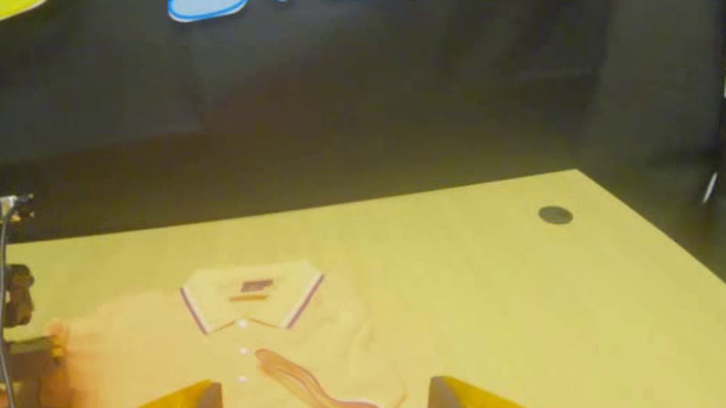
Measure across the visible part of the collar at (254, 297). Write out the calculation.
Actual span ≈ 15.6 cm
Edges: (187, 304), (315, 292)
Span in the image = √((315 - 187)² + (304 - 292)²) = 129 px
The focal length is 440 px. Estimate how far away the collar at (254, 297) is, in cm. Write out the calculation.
Distance from the camera = focal length × actual span / span in the image = 440 × 15.6 / 129 = 53.2 cm
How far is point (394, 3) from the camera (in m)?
0.53
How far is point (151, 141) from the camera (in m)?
0.61
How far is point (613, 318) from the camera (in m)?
0.40
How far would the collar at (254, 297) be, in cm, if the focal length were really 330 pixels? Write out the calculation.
Distance from the camera = focal length × actual span / span in the image = 330 × 15.6 / 129 = 39.9 cm
